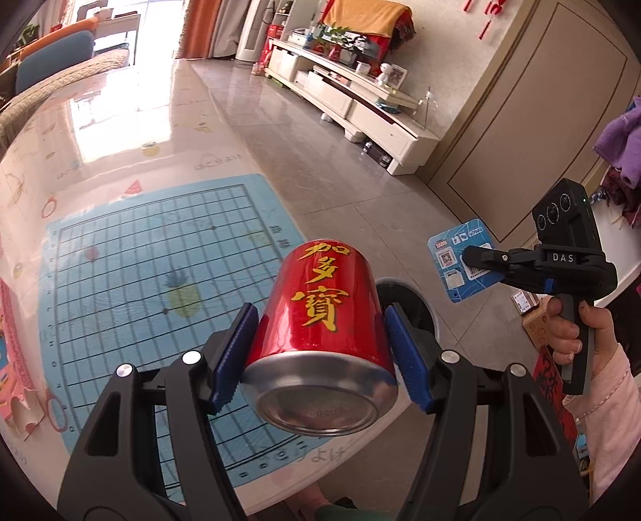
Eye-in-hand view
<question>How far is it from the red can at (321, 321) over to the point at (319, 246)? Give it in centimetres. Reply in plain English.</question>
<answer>Straight-line distance, the red can at (321, 321) to the point at (319, 246): 5.8 centimetres.</answer>
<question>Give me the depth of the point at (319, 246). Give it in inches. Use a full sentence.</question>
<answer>Along the camera's viewing axis, the point at (319, 246) is 5.4 inches out.</answer>
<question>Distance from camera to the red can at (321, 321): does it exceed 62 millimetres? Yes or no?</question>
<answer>yes</answer>
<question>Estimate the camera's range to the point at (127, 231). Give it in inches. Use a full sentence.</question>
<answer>Measured from the camera, the point at (127, 231) is 9.2 inches away.</answer>
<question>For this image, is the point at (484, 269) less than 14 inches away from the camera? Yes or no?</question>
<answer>yes</answer>
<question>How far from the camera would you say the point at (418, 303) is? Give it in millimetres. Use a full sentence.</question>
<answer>The camera is separated from the point at (418, 303) by 592 millimetres.</answer>
